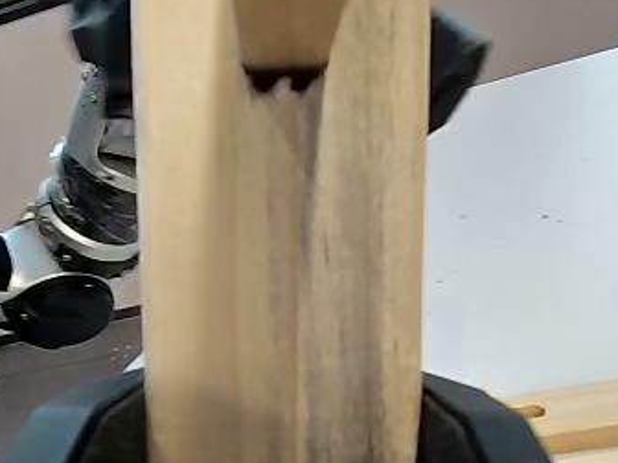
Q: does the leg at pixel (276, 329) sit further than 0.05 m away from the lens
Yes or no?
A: Yes.
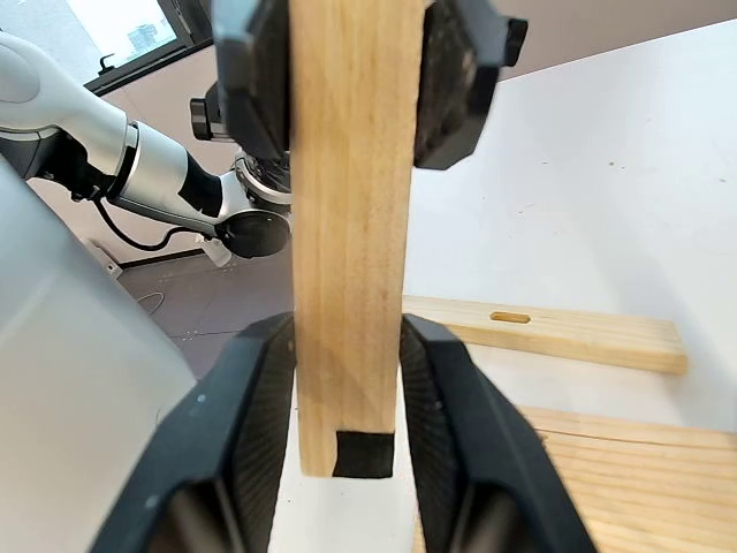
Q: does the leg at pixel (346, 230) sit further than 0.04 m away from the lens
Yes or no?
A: Yes.
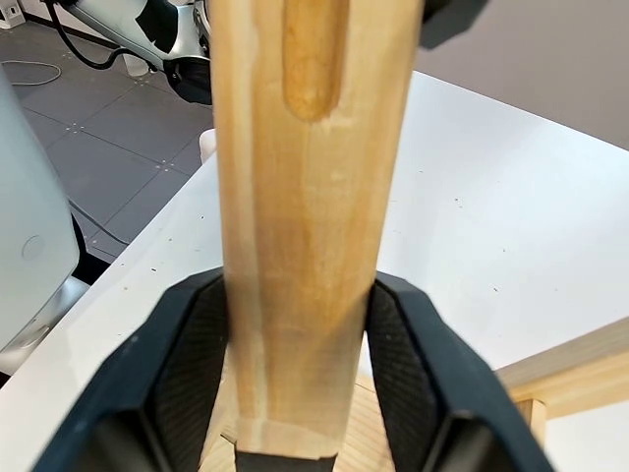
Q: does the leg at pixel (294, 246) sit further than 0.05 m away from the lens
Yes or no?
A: Yes.
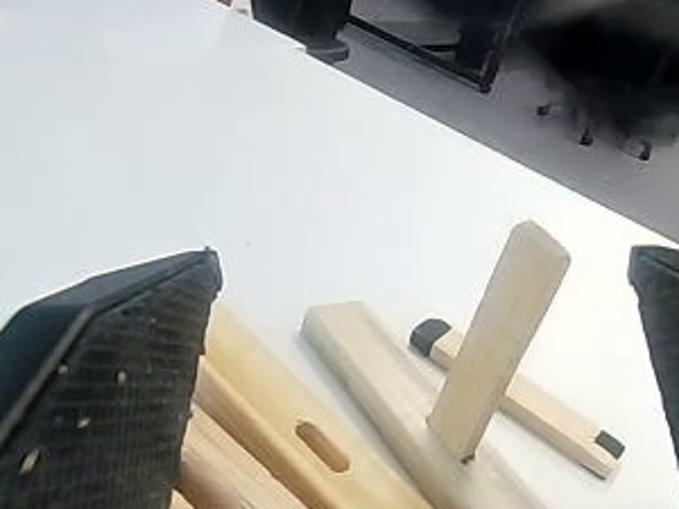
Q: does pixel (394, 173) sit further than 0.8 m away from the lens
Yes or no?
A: No.
